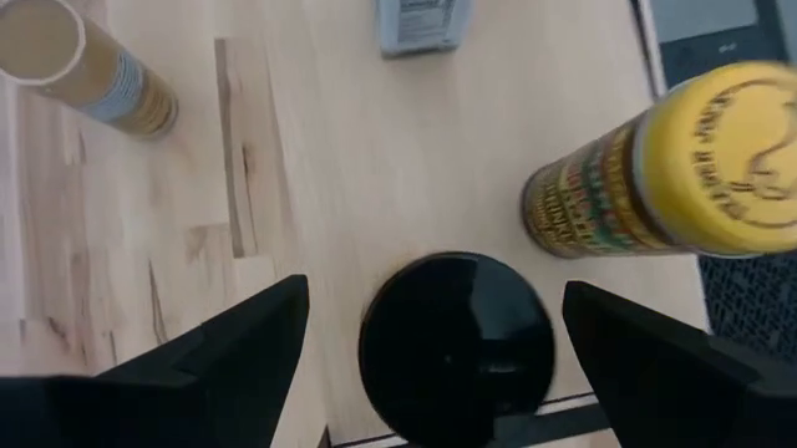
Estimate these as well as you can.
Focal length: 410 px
Which gripper side, left or right, should face the lid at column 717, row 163 for a sideways push, as the camera sees it? Answer: right
A person facing the same way as the camera: which side of the lid is the tan-lidded jar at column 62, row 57 on for them, left or right? Answer: left
Say the tan-lidded jar is blown leftward. Does it drift toward the middle or the edge of the image? Answer: the edge
If the image were displayed upside down on a monitor, which of the lid or the tan-lidded jar would a viewer see further down the screen? Answer: the tan-lidded jar
